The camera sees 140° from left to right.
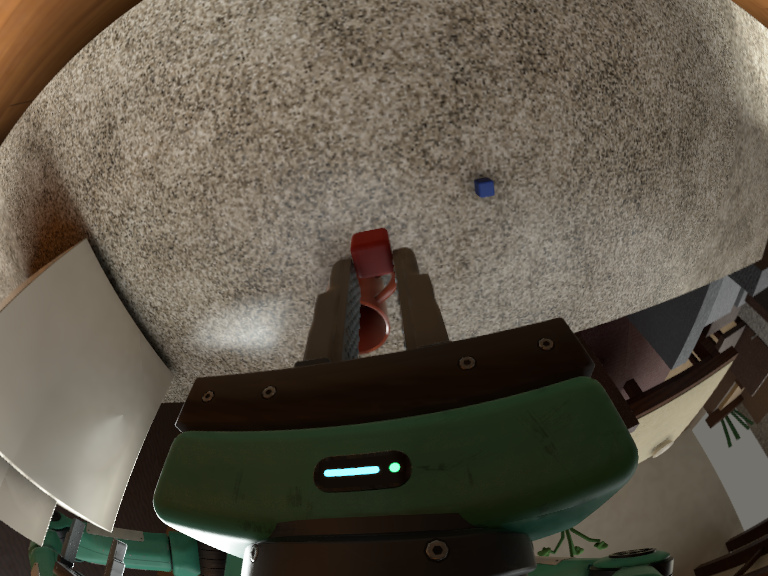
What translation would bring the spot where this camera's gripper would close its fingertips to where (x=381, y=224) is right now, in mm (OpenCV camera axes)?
(1, -68, 214)

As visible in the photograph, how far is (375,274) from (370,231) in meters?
0.023

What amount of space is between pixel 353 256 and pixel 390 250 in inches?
0.74

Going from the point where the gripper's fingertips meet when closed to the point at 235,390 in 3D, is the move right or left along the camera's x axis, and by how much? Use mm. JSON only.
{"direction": "left", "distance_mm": 37}

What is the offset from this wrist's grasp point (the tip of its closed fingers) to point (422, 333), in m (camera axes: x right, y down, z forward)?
(0.017, 0.024, -0.064)

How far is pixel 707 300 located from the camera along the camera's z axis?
846 millimetres

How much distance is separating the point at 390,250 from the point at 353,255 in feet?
0.061

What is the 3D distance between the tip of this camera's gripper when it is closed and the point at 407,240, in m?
0.235

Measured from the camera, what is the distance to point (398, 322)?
46.3 cm

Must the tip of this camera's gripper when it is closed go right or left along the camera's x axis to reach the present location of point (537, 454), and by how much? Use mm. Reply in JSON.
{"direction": "right", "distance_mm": 32}

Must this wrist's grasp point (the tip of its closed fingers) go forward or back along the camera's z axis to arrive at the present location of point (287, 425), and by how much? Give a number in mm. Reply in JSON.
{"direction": "back", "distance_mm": 99}

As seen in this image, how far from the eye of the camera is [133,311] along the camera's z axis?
0.425m

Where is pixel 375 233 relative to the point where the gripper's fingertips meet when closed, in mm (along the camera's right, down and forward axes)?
(0, -19, -4)

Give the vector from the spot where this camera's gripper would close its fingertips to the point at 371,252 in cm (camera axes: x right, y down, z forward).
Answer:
(-0.2, -0.8, -1.1)

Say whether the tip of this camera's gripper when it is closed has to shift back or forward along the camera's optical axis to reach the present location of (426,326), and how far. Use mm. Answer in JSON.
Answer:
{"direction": "back", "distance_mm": 61}

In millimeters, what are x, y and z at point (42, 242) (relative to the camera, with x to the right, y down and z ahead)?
(-642, -86, 330)

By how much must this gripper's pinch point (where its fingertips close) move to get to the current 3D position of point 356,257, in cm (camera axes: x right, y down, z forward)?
(-0.9, -0.6, -0.9)

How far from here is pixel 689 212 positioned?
1.235ft

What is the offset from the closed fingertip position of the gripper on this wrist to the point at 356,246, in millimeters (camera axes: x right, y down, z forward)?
(-9, -11, -11)

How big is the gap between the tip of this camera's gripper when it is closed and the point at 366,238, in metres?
0.018
